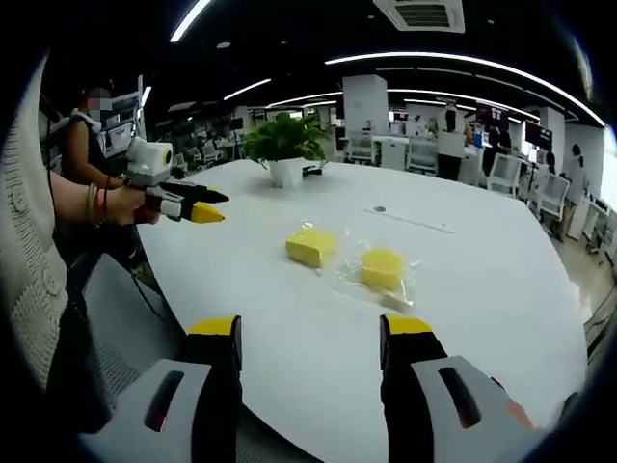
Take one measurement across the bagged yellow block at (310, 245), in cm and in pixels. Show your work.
True span ~ 8.3 cm
Opposite edges: (304, 264), (317, 229)
Apparent span = sqrt((317 - 304)**2 + (264 - 229)**2) = 37 px
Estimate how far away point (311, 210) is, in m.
0.659
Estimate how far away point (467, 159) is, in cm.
213.7
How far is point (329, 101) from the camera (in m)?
5.223
